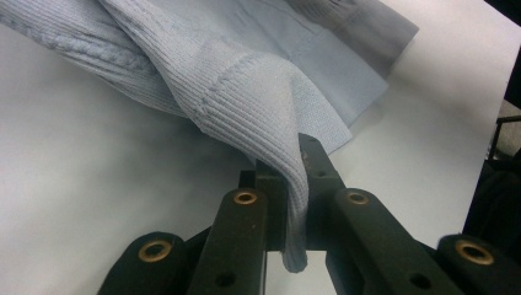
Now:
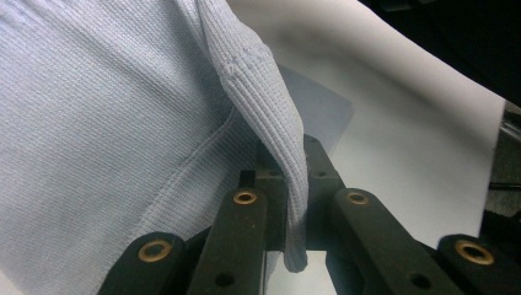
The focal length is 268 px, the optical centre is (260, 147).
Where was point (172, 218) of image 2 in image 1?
[311, 54]
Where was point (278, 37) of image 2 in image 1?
out of view
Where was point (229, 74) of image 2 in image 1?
moved
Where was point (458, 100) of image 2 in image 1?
[482, 51]
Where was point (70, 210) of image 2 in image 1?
[250, 36]
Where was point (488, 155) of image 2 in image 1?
[501, 83]
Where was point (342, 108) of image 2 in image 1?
[408, 33]
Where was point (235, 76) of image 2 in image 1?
moved
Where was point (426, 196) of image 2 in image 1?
[461, 91]
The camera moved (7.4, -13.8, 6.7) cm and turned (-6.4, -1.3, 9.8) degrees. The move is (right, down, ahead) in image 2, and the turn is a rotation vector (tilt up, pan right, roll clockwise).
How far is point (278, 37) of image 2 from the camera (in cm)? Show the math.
In image 1: out of view, so can't triangulate
Estimated depth ~ 19.6 cm
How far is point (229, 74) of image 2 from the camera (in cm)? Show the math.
In image 1: it moved, so can't triangulate
Estimated depth ~ 9.0 cm
